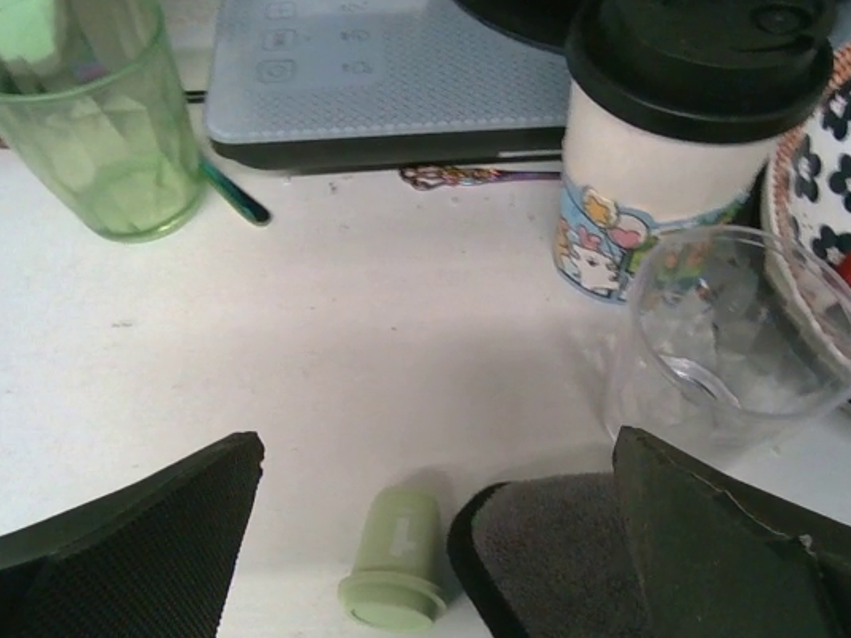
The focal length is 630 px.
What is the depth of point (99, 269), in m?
0.30
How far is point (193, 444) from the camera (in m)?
0.25
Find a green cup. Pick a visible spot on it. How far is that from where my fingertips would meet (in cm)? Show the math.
Where the fingertips would meet: pixel (413, 449), depth: about 14.9 cm
Green cup: pixel (67, 67), depth: about 28.8 cm
Forward = object depth - fingertip depth = 28.8 - 14.9 = 13.9 cm
Right of the fingertips: about -16.6 cm
Down from the fingertips: about -16.0 cm
Total distance = sqrt(forward^2 + right^2 + down^2) = sqrt(13.9^2 + (-16.6)^2 + (-16.0)^2) = 26.9 cm
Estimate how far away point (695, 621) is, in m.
0.10
